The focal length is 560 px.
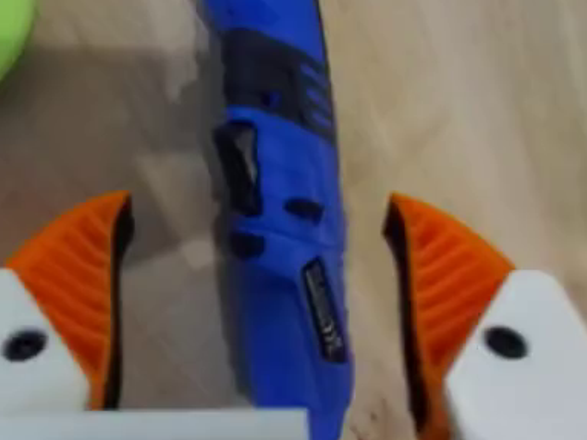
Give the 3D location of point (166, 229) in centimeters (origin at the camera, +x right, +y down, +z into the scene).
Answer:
(-5.1, 0.4, 22.0)

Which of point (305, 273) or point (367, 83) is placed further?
point (367, 83)

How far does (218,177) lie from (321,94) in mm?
57

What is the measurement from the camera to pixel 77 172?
0.20 m

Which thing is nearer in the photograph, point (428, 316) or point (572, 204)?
point (428, 316)

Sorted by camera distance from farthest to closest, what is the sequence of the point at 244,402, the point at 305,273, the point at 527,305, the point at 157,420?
the point at 244,402 → the point at 305,273 → the point at 527,305 → the point at 157,420

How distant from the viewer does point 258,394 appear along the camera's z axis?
22.2 cm

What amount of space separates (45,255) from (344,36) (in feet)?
0.51

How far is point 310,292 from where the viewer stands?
0.678 feet

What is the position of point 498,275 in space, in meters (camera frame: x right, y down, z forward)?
(0.053, 0.014, 0.152)

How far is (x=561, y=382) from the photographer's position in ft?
0.39

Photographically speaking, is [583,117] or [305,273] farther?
[583,117]

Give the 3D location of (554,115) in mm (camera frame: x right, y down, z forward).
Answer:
(149, -60, 333)

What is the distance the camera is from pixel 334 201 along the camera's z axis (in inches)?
8.37

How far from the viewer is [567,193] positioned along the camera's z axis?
360mm

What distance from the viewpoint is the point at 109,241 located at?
0.16 m

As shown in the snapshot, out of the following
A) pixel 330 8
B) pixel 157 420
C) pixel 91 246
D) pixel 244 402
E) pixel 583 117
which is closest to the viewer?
pixel 157 420

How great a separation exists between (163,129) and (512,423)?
0.15 m

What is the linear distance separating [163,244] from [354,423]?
0.510 ft

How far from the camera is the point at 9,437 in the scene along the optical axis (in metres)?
0.10

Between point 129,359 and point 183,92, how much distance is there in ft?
0.36

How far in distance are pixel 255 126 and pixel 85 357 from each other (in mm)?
92

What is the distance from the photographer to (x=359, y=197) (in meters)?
0.27
